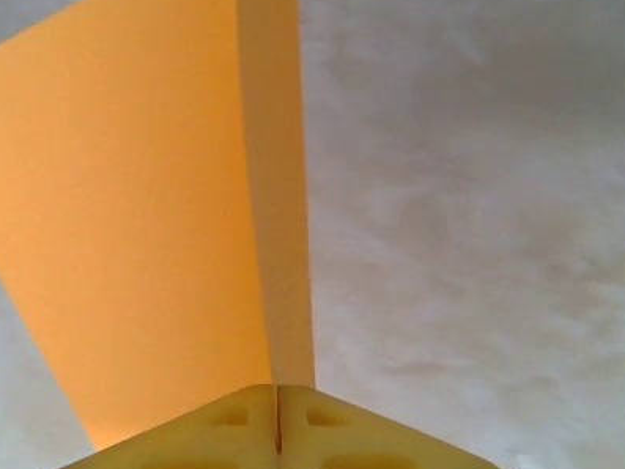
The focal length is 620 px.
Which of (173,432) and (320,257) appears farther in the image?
(320,257)

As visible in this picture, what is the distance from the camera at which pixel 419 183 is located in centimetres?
23.3

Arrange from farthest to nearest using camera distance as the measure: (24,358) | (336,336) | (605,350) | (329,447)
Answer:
(24,358), (336,336), (605,350), (329,447)

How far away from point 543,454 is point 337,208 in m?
0.11

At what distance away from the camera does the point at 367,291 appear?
238 millimetres

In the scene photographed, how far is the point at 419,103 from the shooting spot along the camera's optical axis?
233 mm

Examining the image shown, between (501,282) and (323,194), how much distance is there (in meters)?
0.07

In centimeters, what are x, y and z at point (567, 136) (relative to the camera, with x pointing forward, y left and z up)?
(22.1, -8.9, 3.5)

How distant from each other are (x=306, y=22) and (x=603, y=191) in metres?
0.13

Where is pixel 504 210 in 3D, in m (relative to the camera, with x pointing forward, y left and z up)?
(0.226, -0.068, 0.009)

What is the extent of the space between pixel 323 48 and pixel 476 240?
0.309ft

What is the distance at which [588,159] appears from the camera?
0.22 meters

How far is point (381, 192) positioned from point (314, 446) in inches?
6.66

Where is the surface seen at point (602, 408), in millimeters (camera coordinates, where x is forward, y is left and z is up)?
(219, -97, -58)

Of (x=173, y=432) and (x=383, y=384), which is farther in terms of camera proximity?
(x=383, y=384)

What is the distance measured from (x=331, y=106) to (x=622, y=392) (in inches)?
5.62

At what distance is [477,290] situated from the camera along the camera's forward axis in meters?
0.23

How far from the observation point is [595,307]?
0.719 ft

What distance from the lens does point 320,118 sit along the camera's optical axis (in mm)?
243

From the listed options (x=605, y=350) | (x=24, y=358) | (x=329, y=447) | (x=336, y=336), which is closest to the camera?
(x=329, y=447)

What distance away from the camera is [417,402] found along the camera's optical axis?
0.767 feet

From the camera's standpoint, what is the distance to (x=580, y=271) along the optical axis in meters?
0.22

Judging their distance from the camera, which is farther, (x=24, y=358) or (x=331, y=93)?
(x=24, y=358)
